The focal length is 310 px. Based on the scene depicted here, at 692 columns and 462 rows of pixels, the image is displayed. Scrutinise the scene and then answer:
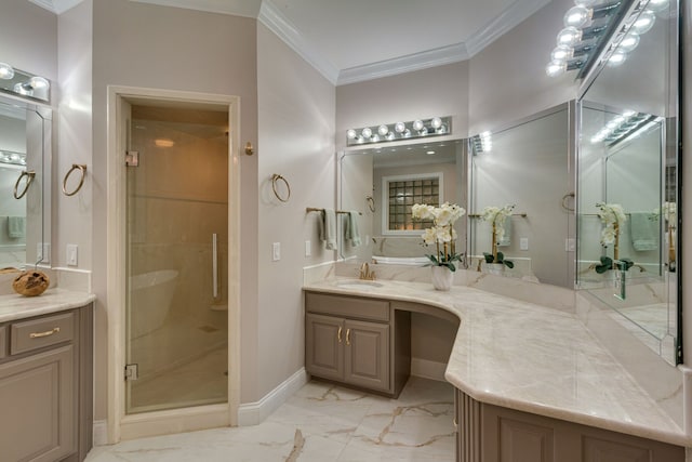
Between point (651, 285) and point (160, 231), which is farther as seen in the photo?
point (160, 231)

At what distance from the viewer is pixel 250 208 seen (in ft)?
6.71

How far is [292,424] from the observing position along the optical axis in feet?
6.77

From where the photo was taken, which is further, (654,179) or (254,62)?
(254,62)

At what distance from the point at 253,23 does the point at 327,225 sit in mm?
1560

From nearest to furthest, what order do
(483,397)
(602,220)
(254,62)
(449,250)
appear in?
1. (483,397)
2. (602,220)
3. (254,62)
4. (449,250)

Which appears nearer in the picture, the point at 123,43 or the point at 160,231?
the point at 123,43

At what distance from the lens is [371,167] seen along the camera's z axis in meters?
2.94

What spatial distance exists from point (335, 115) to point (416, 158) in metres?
0.94

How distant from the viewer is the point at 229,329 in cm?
205

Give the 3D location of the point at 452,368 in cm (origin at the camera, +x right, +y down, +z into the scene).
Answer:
(37, 48, 107)

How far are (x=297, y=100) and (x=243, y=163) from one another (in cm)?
82

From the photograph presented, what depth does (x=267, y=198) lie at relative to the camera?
215 centimetres

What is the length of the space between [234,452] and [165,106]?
2.20 m

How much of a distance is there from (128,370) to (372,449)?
5.28ft

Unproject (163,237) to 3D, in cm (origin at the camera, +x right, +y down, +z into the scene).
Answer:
(-132, 5, 223)

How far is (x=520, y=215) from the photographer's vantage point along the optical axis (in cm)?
210

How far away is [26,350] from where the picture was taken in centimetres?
152

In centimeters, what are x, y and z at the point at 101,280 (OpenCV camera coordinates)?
(-148, 30, 186)

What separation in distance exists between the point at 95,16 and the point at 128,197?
1075mm

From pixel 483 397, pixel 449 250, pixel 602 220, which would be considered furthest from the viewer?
pixel 449 250

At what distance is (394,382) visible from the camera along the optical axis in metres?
2.33

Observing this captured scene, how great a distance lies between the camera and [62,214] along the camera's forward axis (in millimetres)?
1958
